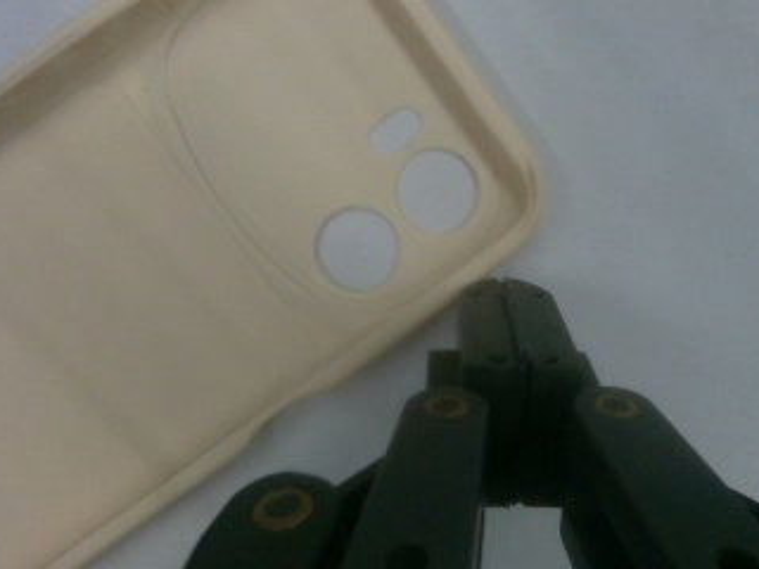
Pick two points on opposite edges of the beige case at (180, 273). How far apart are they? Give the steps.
Real span: about 9.0 cm
Edges: (28, 58), (276, 408)
Span in the image = sqrt((276 - 28)^2 + (408 - 58)^2) = 429 px
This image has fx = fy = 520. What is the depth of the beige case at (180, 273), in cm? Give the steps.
Distance = focal length * real span / span in the image = 520 * 9.0 / 429 = 10.9 cm
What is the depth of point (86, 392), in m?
0.112
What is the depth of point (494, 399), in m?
0.073
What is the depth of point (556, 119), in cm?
11.4
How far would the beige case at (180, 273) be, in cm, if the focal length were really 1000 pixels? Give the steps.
Distance = focal length * real span / span in the image = 1000 * 9.0 / 429 = 21.0 cm
